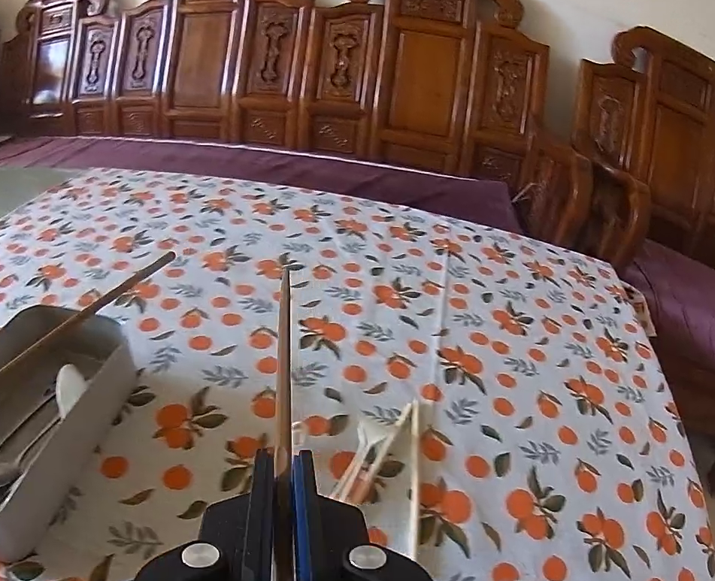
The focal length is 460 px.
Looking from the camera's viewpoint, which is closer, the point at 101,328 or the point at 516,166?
the point at 101,328

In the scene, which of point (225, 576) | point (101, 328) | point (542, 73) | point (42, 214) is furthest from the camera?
point (542, 73)

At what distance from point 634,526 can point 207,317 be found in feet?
1.451

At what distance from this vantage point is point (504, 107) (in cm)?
123.0

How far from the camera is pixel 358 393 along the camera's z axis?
384 mm

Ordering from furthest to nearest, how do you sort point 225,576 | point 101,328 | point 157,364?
point 157,364 → point 101,328 → point 225,576

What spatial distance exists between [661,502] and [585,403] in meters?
0.129

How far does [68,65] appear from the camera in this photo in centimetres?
140.3

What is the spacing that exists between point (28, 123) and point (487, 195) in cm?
177.4

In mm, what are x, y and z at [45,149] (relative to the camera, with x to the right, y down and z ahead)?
(-1060, -542, 1308)

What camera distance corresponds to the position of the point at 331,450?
0.330 meters

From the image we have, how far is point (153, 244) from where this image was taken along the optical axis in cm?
55.6

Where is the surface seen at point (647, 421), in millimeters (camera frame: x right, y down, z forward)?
(311, 122, 404)

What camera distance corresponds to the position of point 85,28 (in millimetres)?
1343

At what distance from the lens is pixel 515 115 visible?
1.230m

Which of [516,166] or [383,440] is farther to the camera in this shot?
[516,166]

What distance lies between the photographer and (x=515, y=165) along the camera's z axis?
127.4 centimetres

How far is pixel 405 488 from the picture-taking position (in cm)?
31.0

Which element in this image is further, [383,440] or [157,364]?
[157,364]

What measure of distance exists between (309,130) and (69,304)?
106.1 cm

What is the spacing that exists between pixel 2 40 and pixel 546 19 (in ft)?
7.080

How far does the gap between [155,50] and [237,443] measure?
4.980 ft

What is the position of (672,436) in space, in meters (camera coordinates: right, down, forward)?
(0.341, 0.135, 0.390)
